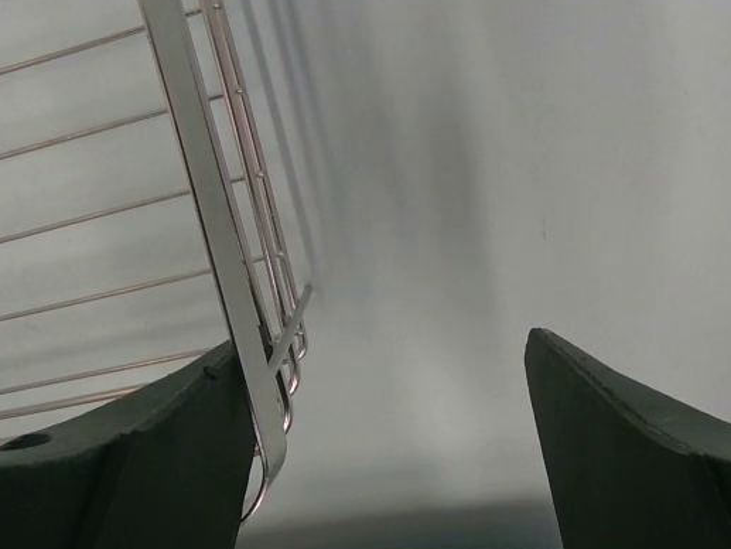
Input: Looking at this photo, what's the depth of pixel (604,440)? (in mm) Just the number.
Output: 93
Input: Looking at this photo, what's the depth of pixel (502,379)? (in mm) Just the number.
Output: 232
Input: Looking at this photo, what's the depth of pixel (88,14)? (in mm) Just the number.
Output: 229
Input: Looking at this photo, what's the depth of pixel (536,95)? (in mm) Just the number.
Output: 209
Input: Looking at this photo, what's the depth of pixel (398,122)? (in mm) Just the number.
Output: 219
Input: Looking at this photo, what's the depth of pixel (45,221)? (in mm) Just the number.
Output: 250
Input: If you stretched a string from pixel (45,221) straight to pixel (88,14), how long would it be? (in mm) Just the number.
Output: 89
Input: how far is it pixel (96,95) to pixel (398,122)
(in mm) Just the number.
Output: 126
